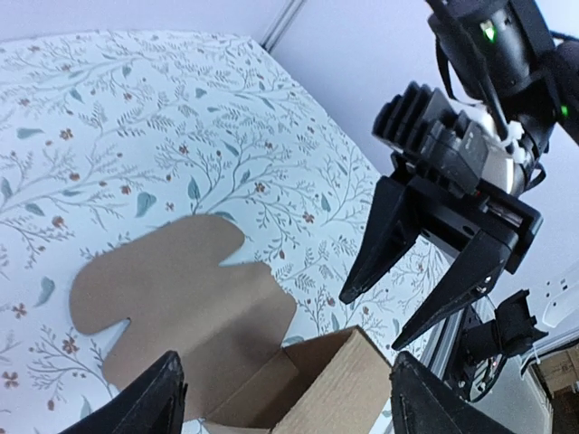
Which direction, left or right, aligns the end effector with the box at pixel [362, 384]?
Answer:
Right.
How much should the hand move up or down, in its own frame, to line up with the box at pixel [362, 384] in m?
Answer:
0.097 m down relative to the gripper axis.
what depth is the box at pixel [362, 384] at
Report lengths in m.
Answer:
About 0.184 m.
